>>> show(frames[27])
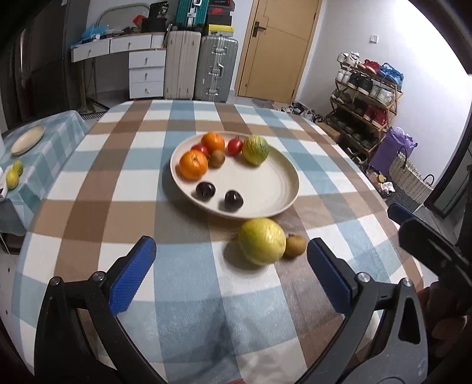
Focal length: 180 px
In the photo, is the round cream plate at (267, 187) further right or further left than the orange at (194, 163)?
right

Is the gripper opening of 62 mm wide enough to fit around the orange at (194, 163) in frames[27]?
yes

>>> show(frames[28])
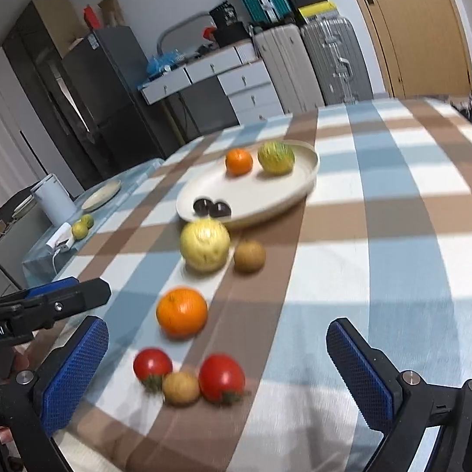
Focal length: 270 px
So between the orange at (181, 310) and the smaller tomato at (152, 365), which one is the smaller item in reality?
smaller tomato

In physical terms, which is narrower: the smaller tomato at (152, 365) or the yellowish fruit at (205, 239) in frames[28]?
smaller tomato

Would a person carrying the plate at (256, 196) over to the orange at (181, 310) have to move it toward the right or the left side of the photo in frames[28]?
left

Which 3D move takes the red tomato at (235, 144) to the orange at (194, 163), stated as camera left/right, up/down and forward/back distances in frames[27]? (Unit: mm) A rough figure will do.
left by 58, down by 42, back by 76

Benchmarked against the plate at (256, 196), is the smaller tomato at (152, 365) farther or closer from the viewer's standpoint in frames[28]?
closer

